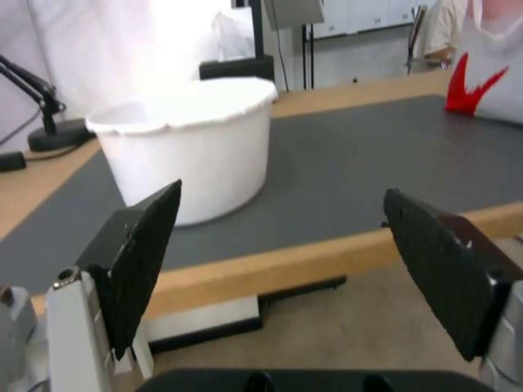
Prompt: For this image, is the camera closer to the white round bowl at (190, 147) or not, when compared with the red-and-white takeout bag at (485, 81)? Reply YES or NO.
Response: YES.

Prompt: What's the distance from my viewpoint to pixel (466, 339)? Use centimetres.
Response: 7.8 centimetres.

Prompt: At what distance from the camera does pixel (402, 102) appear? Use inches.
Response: 25.1 inches.

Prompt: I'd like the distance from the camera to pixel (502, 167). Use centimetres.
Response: 35.1 centimetres.

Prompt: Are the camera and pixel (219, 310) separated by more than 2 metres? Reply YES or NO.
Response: NO.

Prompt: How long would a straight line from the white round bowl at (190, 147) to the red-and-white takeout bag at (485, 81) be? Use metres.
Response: 0.497 metres.

